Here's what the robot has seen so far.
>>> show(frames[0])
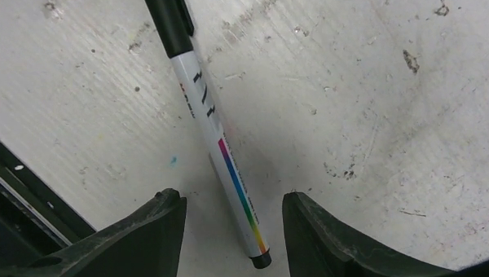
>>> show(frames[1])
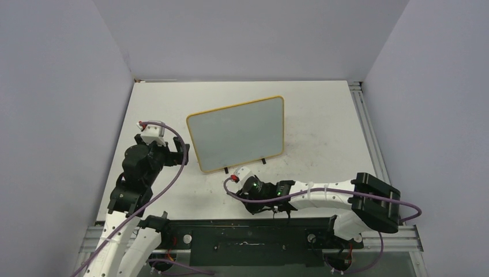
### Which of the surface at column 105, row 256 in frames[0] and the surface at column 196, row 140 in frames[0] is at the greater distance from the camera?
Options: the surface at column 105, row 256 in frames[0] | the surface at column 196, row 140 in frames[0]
the surface at column 196, row 140 in frames[0]

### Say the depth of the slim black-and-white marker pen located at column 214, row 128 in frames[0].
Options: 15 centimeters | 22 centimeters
15 centimeters

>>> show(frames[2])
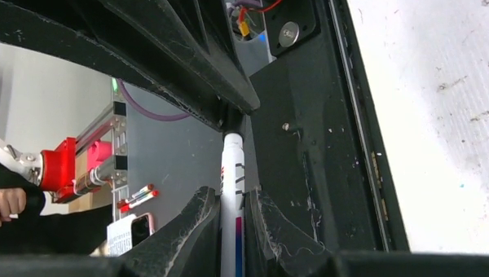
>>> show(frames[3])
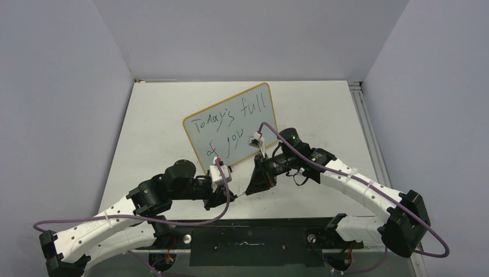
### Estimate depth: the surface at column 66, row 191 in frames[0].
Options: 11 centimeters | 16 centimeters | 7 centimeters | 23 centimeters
16 centimeters

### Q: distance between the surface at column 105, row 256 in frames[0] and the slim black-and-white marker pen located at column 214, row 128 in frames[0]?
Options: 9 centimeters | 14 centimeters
9 centimeters

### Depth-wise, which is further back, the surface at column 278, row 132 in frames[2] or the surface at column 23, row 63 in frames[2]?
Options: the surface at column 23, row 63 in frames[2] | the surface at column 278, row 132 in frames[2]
the surface at column 23, row 63 in frames[2]

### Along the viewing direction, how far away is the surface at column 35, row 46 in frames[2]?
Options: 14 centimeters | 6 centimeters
14 centimeters

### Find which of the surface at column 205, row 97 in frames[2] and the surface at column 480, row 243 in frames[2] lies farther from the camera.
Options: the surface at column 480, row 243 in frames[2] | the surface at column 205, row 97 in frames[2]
the surface at column 480, row 243 in frames[2]

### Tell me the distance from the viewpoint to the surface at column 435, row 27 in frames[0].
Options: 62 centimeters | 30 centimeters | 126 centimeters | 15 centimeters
15 centimeters

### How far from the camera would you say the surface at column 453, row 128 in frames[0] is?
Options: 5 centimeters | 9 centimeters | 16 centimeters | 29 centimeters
16 centimeters

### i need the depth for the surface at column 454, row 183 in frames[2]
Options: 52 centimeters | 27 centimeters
27 centimeters

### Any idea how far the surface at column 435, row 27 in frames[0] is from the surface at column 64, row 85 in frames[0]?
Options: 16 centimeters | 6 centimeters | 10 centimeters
16 centimeters

